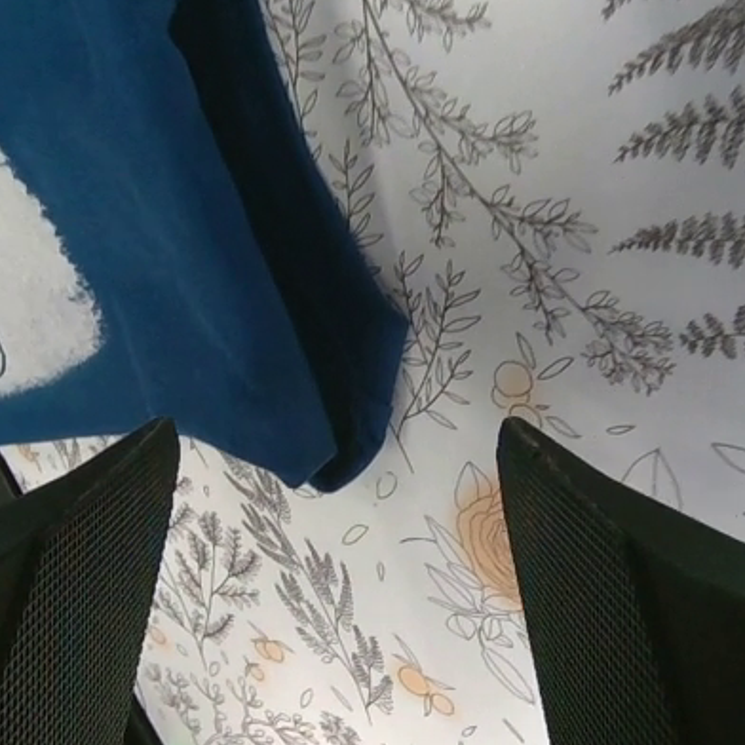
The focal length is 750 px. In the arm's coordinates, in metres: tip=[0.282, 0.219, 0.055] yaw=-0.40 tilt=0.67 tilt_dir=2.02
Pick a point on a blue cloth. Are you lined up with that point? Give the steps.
Blue cloth: at (248, 327)
Where the gripper would land if lowered vertically: (425, 352)
Offset right in the picture ≈ -0.027 m
Offset up in the picture ≈ 0.013 m
Picture right, in the arm's axes = (cos(yaw), sin(yaw)) = (cos(-0.40), sin(-0.40)) = (0.921, -0.389)
Picture up, in the arm's axes = (-sin(yaw), cos(yaw)) = (0.389, 0.921)
Move = offset right * picture right + offset up * picture up = -0.027 * (0.921, -0.389) + 0.013 * (0.389, 0.921) = (-0.020, 0.022) m
Goal = tip + move = (0.282, 0.219) + (-0.020, 0.022) = (0.262, 0.241) m
Length of the move = sqrt((-0.020)^2 + 0.022^2) = 0.030 m
Lined up (within 0.02 m)? 0.030 >= 0.02, so no
